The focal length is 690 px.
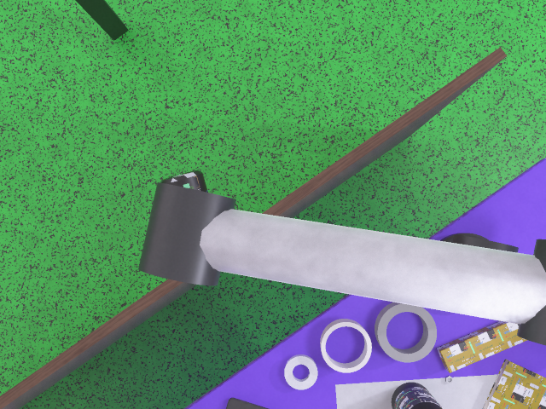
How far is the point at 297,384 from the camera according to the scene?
1.282m

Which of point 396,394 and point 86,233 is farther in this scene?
point 86,233

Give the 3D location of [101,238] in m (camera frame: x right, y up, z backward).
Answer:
(-0.563, -0.111, -2.264)

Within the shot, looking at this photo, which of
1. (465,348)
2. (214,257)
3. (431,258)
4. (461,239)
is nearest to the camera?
(431,258)

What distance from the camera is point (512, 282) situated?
789mm

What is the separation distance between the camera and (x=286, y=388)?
1301 millimetres

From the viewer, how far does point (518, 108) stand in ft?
7.336

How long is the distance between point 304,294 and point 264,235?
140.0 centimetres

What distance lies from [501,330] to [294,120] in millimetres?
1175

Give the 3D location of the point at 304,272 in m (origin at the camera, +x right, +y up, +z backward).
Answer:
(0.039, -0.084, -0.852)

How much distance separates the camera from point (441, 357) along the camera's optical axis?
1277 millimetres

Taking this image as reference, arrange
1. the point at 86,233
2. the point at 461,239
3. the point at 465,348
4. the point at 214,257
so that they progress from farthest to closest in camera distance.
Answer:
the point at 86,233
the point at 465,348
the point at 461,239
the point at 214,257

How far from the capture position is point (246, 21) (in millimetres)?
2276

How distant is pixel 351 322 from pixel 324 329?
0.065 m

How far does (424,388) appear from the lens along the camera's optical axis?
1.268m

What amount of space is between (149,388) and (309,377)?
3.621 feet

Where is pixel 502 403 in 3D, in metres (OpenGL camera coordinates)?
(0.423, -0.366, -1.265)

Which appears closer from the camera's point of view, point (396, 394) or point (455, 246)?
point (455, 246)

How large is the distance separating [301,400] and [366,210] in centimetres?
103.4

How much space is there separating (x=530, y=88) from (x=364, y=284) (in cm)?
164.9

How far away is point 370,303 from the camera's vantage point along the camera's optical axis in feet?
4.271

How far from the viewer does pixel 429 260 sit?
816 millimetres
